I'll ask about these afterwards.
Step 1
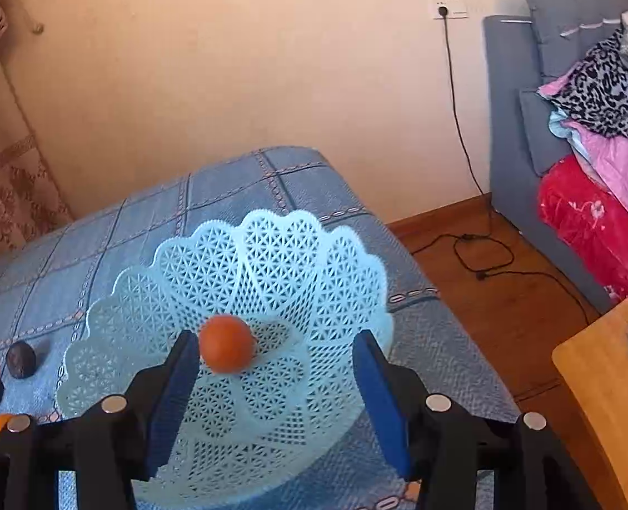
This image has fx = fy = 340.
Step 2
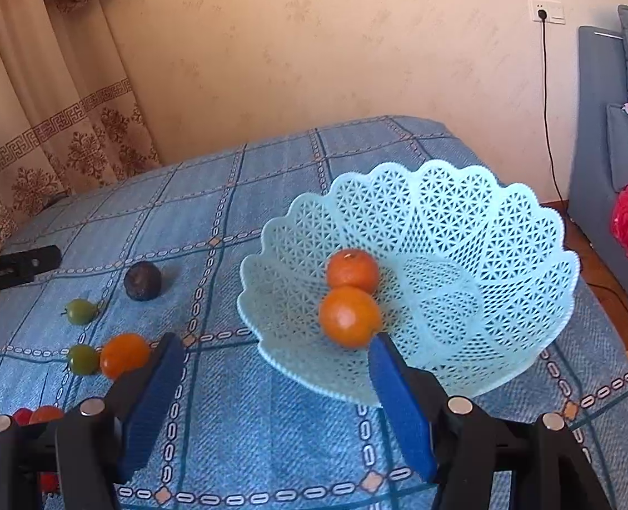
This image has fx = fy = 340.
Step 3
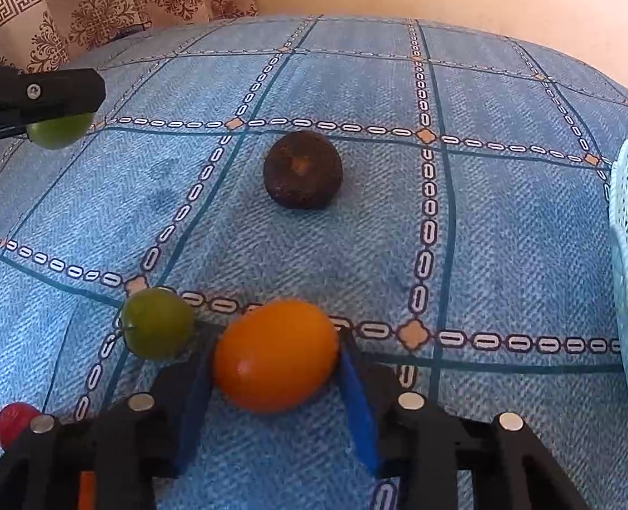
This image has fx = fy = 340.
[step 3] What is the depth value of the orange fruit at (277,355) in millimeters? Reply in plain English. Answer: From the lens, the orange fruit at (277,355) is about 100 millimetres away.
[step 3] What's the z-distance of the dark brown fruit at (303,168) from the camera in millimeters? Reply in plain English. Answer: The scene depth at the dark brown fruit at (303,168) is 158 millimetres.
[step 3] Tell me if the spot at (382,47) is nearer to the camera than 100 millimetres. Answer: no
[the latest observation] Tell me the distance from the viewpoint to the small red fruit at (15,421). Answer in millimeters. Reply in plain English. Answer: From the lens, the small red fruit at (15,421) is about 87 millimetres away.
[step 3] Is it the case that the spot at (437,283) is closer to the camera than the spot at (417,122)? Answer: yes
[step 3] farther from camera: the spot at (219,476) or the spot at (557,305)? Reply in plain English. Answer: Comparing the spot at (219,476) with the spot at (557,305), the object at greater depth is the spot at (557,305).
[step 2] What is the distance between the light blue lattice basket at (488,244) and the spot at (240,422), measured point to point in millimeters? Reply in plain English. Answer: The vector from the light blue lattice basket at (488,244) to the spot at (240,422) has a length of 220 millimetres.
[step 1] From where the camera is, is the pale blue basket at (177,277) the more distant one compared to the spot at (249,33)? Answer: no
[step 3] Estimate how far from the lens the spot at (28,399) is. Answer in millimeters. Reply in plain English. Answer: The distance between the lens and the spot at (28,399) is 112 millimetres.
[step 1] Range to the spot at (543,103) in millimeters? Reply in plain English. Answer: In camera coordinates, the spot at (543,103) has a depth of 946 millimetres.
